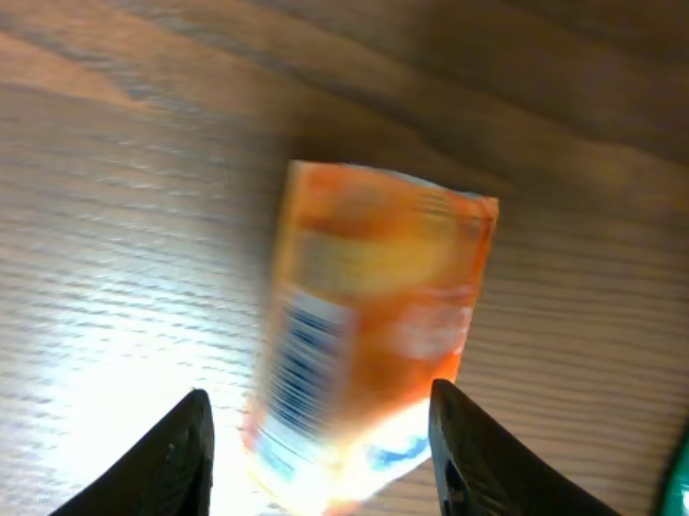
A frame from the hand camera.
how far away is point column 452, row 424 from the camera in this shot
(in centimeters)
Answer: I'd estimate 8.2 cm.
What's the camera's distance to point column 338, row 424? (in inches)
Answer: Its depth is about 4.1 in.
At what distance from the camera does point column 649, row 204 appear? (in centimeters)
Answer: I'd estimate 14.9 cm.
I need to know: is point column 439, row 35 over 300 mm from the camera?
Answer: no
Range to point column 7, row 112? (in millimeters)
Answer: 116 mm from the camera.
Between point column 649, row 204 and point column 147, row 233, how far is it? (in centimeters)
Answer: Roughly 15.0 cm.
